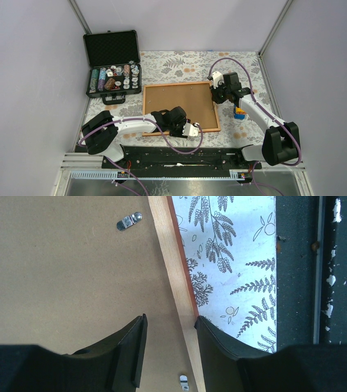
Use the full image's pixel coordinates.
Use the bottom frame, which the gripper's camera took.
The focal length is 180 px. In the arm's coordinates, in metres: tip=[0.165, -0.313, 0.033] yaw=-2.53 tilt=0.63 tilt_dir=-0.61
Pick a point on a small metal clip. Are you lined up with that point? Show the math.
Small metal clip: pixel (128, 221)
Going straight down, the gripper lands at: (176, 311)
Offset right in the image: about -0.040 m
Offset up in the image: about 0.078 m
Image right, in the arm's axes = (cos(yaw), sin(yaw)) = (cos(-2.53), sin(-2.53)) = (-0.819, -0.574)
Image up, in the arm's axes = (-sin(yaw), cos(yaw)) = (0.574, -0.819)
Move = offset right * image right + offset up * image up = -0.040 * (-0.819, -0.574) + 0.078 * (0.574, -0.819) = (0.078, -0.041) m
Goal = tip + move = (0.165, -0.313) + (0.078, -0.041) = (0.243, -0.354) m
Length of the move = sqrt(0.078^2 + (-0.041)^2) = 0.088 m
Lined up (within 0.02 m)? 0.088 >= 0.02, so no
